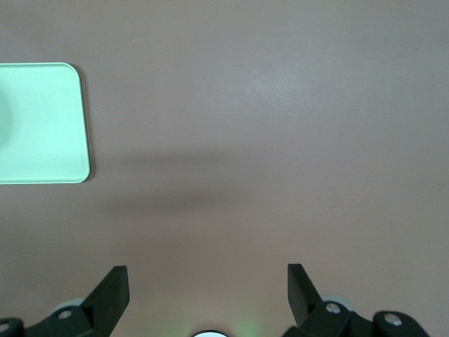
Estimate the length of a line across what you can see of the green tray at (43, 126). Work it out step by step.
Real size ≈ 26.9 cm
Opposite edges: (44, 63), (44, 182)
Size in the image = 182 - 63 = 119 px
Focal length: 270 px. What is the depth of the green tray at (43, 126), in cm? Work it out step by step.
Depth = focal length · real size / size in the image = 270 · 26.9 / 119 = 61.0 cm
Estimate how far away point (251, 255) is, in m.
0.668
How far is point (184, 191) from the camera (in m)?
0.637
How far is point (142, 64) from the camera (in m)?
0.579
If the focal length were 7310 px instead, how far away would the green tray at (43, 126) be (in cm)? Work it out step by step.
Depth = focal length · real size / size in the image = 7310 · 26.9 / 119 = 1652.4 cm
